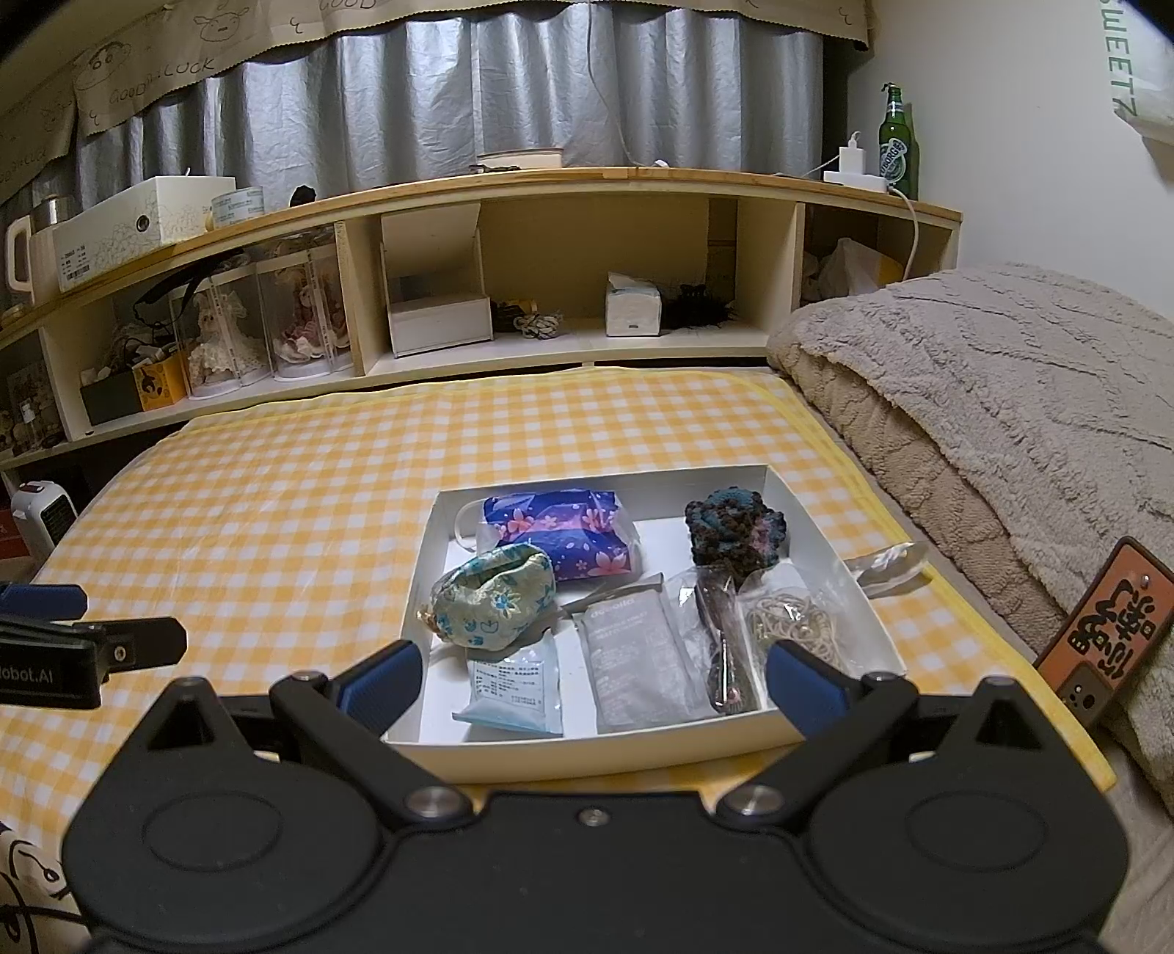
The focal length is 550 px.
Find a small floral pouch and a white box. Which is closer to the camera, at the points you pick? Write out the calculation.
Small floral pouch: pixel (483, 604), depth ≈ 36.2 cm
White box: pixel (454, 750), depth ≈ 26.9 cm
Comparison: 26.9 < 36.2
Closer to the camera: white box
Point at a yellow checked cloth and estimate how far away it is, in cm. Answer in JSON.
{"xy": [275, 525], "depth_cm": 51.7}
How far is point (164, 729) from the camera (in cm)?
6.3
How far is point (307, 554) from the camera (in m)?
0.488
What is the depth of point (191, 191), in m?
0.601
